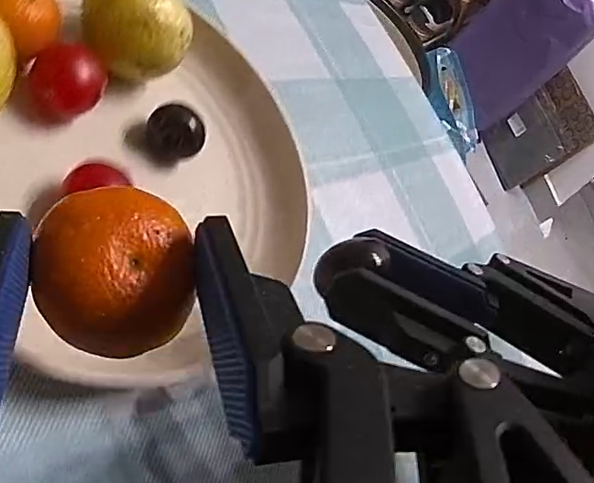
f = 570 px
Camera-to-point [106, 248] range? around 4.5 inches
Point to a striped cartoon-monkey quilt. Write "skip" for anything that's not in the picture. skip
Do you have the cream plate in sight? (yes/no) yes
